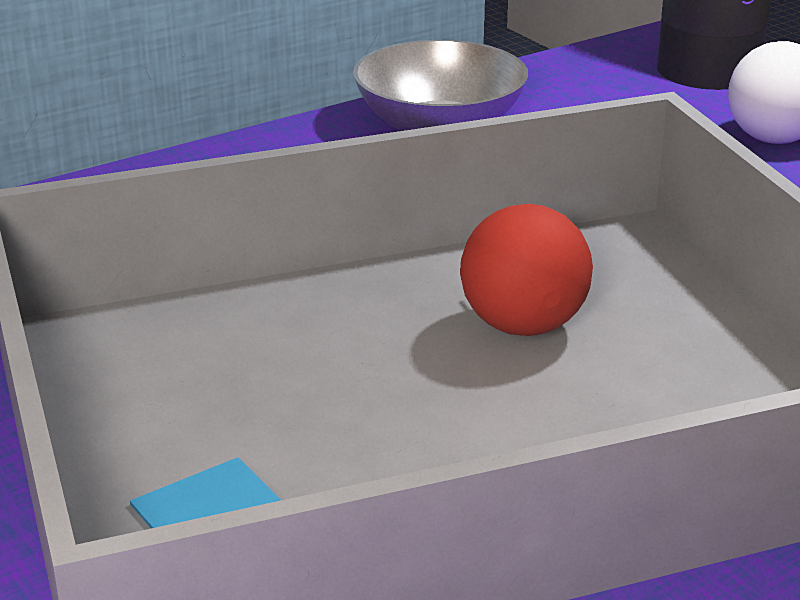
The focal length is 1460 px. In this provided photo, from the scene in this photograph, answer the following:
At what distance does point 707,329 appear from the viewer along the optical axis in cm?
76.4

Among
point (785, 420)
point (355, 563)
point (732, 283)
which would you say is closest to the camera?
point (355, 563)

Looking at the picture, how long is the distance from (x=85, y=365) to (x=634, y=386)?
0.275 metres

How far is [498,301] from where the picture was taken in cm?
72.5

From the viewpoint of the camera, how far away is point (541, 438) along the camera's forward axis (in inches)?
26.85

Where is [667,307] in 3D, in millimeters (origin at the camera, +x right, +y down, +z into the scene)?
(144, 4, 783)

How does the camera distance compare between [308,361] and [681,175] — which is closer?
[308,361]

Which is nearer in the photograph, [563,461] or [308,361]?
[563,461]

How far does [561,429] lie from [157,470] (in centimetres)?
18.9

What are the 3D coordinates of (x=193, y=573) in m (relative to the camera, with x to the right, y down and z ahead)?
(-0.074, 0.098, 0.520)

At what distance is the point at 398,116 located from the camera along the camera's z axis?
3.101ft

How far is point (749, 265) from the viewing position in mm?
788

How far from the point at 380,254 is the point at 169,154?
0.657ft

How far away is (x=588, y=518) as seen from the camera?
573 millimetres

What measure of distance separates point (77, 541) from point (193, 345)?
6.19 inches

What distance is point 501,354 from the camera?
2.440 feet

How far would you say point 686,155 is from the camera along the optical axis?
83.4 centimetres
